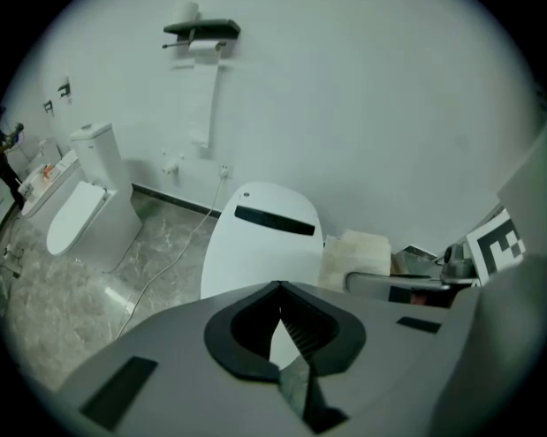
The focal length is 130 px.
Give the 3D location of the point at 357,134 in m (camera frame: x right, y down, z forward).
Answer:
(0.341, -0.346, 0.436)

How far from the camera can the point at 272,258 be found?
15.49 inches

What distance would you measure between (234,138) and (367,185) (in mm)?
690

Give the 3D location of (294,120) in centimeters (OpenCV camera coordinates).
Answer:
(8.1, -38.9, 45.3)

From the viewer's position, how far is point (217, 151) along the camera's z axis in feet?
1.954

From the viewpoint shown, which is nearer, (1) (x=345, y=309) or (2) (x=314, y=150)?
(1) (x=345, y=309)

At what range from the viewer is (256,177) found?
26.56 inches

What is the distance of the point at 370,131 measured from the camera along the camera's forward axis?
0.410 m

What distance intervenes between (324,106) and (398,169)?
469 mm

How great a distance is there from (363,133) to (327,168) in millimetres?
219

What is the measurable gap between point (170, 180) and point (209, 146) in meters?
0.448

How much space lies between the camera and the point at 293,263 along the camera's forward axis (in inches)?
15.82

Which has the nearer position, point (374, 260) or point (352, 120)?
point (374, 260)

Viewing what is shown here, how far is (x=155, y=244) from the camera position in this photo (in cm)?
72.9

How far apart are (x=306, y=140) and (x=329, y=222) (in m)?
0.526

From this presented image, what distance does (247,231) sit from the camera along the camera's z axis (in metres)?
0.414

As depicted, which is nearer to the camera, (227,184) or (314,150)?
(314,150)

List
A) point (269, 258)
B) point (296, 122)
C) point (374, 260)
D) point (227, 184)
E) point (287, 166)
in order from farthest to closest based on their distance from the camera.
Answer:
point (227, 184)
point (287, 166)
point (296, 122)
point (269, 258)
point (374, 260)

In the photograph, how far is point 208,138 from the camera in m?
0.499

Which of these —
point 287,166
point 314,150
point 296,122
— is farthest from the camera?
point 287,166

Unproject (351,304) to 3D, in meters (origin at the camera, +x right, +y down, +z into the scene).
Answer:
(0.045, 0.050, 0.062)

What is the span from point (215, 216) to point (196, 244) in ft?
0.817

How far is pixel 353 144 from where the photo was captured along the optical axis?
18.45 inches
